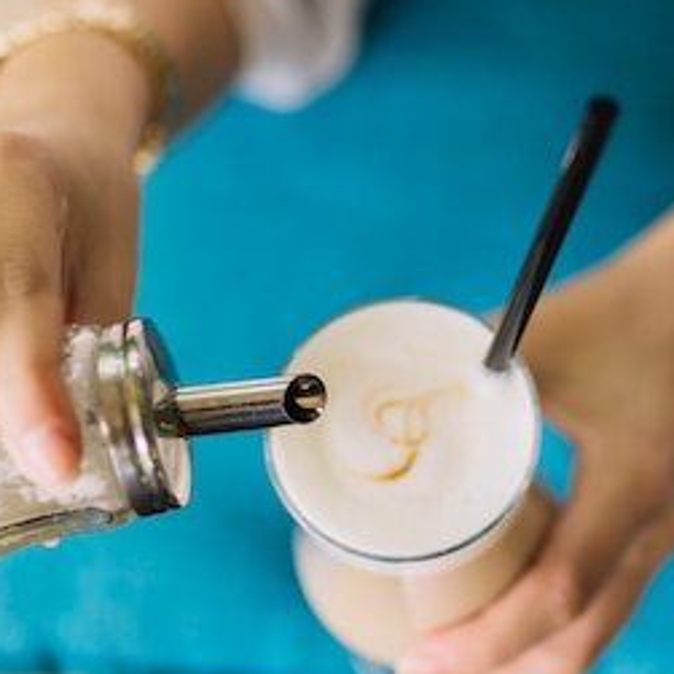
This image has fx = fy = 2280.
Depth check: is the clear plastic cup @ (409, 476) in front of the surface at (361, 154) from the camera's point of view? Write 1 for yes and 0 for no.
1
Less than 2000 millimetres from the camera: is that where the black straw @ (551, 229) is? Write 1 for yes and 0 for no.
1
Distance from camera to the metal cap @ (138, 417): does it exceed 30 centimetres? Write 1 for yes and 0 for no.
1
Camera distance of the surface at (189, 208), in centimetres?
91.6 centimetres
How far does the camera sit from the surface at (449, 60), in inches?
37.2 inches
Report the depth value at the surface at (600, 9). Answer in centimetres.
95.4 centimetres
